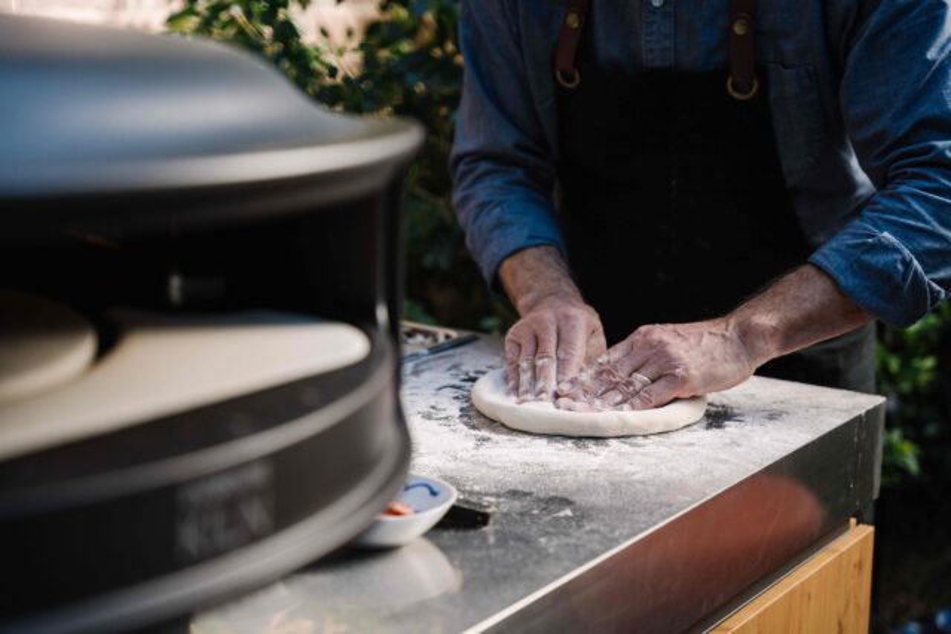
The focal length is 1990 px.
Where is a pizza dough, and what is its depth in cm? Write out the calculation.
Position in the image: (577, 420)
Edge pixels: (473, 403), (696, 420)
Size in pixels = √((696 - 473)² + (420 - 403)²) = 224 px
Real size ≈ 23.3 cm
Distance from the camera = focal length · real size / size in pixels = 1990 · 23.3 / 224 = 207.0 cm
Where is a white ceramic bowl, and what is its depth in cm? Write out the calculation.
Position in the image: (415, 523)
Edge pixels: (358, 547), (450, 484)
Size in pixels = √((450 - 358)² + (547 - 484)²) = 112 px
Real size ≈ 9.7 cm
Distance from the camera = focal length · real size / size in pixels = 1990 · 9.7 / 112 = 172.3 cm
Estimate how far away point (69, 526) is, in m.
1.267
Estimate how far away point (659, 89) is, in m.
2.488
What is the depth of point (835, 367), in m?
2.575
